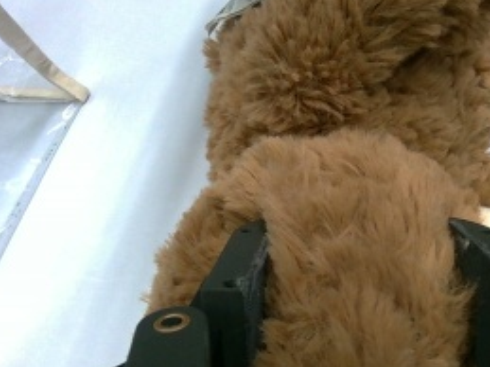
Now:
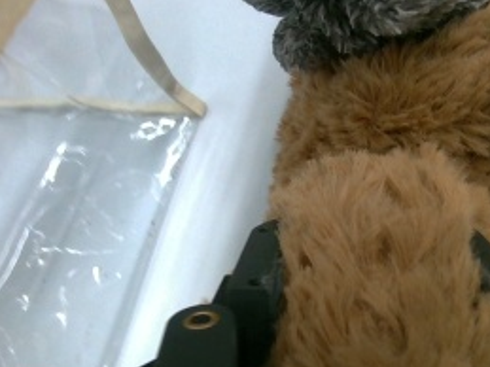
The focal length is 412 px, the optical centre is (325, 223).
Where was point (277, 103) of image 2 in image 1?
[161, 89]
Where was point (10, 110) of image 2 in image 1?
out of view
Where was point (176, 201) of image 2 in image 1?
[47, 182]
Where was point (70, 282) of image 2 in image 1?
out of view
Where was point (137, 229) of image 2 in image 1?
out of view
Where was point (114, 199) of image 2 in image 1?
out of view
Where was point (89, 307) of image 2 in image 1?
out of view
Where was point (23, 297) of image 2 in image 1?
out of view
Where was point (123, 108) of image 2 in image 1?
out of view
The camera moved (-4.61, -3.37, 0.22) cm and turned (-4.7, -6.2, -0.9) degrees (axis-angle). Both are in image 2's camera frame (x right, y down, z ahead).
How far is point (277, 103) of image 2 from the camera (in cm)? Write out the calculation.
In image 1: (161, 89)
Lens distortion: small
Without the rotation = (161, 89) rotated by (4.7, 6.2, 0.9) degrees = (209, 54)
Shift in x = 209 - 277 = -68 px
Pixels from centre = 209 - 325 = -116 px
Depth = (focal length × move right - pixels from centre × move ahead) / shift = (412 × (-4.61) - (-116) × 0.22) / (-68) = (-1899.32 - (-25.52)) / (-68) = -1873.8 / (-68) = 27.6 cm
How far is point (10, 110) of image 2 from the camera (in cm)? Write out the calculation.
In image 1: out of view, so can't triangulate
Depth ≈ 30.4 cm
